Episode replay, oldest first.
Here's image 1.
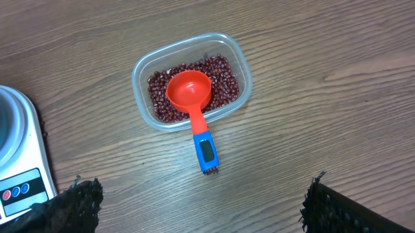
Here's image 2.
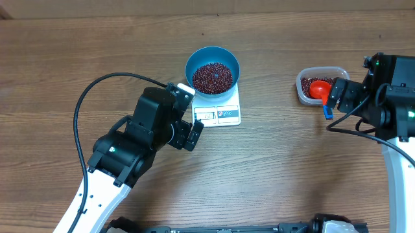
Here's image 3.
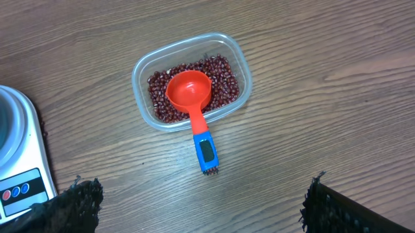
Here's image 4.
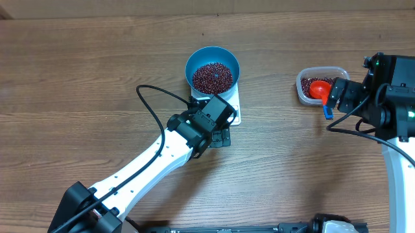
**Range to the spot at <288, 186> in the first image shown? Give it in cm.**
About 32.9 cm

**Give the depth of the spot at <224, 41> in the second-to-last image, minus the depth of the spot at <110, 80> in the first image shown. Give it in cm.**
-6.8 cm

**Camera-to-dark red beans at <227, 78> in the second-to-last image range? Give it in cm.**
About 33.0 cm

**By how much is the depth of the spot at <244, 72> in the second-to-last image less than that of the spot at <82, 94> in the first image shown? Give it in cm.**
7.5 cm

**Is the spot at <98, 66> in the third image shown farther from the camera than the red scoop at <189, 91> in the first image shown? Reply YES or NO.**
YES

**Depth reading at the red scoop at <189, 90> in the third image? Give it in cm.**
About 32.1 cm

